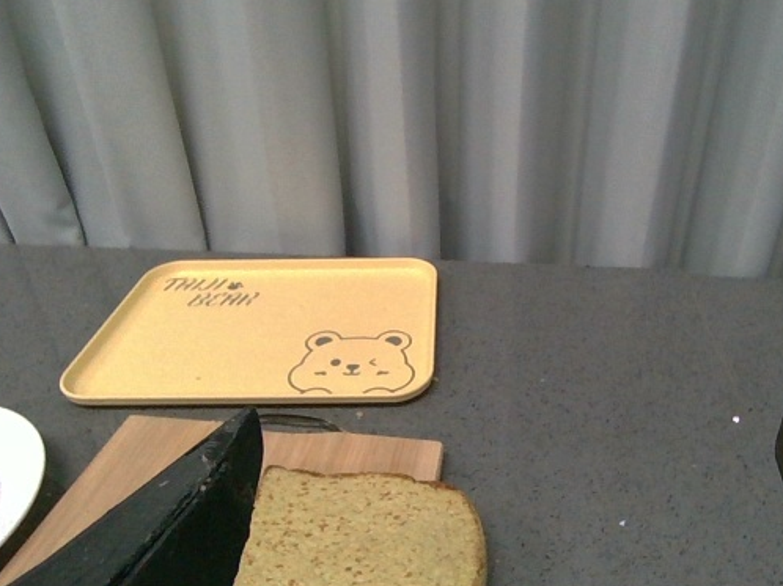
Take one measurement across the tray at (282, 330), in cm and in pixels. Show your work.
Real size ≈ 31.6 cm
Opposite edges: (96, 333), (434, 330)
Size in the image = √((434 - 96)² + (333 - 330)²) = 338 px
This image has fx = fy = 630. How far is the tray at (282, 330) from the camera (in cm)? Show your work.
Distance from the camera = focal length × real size / size in the image = 630 × 31.6 / 338 = 58.9 cm
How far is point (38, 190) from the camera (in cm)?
70.9
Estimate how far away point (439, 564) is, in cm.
34.4
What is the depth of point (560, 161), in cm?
69.9
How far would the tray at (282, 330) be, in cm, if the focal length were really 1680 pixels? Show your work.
Distance from the camera = focal length × real size / size in the image = 1680 × 31.6 / 338 = 157.1 cm
